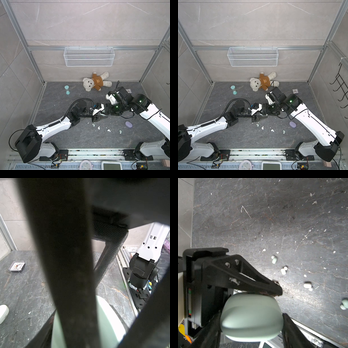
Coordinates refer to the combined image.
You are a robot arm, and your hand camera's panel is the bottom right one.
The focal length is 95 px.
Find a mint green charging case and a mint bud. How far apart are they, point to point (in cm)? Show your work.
Mint green charging case: at (250, 318), depth: about 8.0 cm
Mint bud: at (274, 260), depth: about 33.8 cm
Offset across the image: about 9.6 cm
Depth offset = 33.8 - 8.0 = 25.8 cm
Distance = sqrt(offset across the image^2 + depth offset^2) = sqrt(9.6^2 + 25.8^2) = 27.5 cm
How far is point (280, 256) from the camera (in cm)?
33.7
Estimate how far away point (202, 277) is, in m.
0.090
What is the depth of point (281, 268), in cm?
33.9
